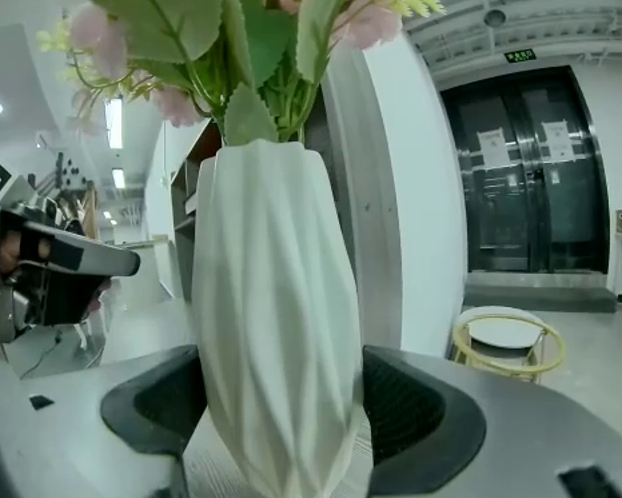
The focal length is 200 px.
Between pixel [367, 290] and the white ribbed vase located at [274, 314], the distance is 17 cm.
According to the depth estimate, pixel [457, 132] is 210 cm from the camera.
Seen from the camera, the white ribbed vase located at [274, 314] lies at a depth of 6 cm.
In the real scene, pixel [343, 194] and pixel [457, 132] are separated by 301 cm, point to point.
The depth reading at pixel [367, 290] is 21 cm.
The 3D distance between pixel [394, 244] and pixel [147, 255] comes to 165 cm.
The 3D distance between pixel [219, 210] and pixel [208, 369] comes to 5 cm.
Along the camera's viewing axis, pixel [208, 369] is 6 cm out.
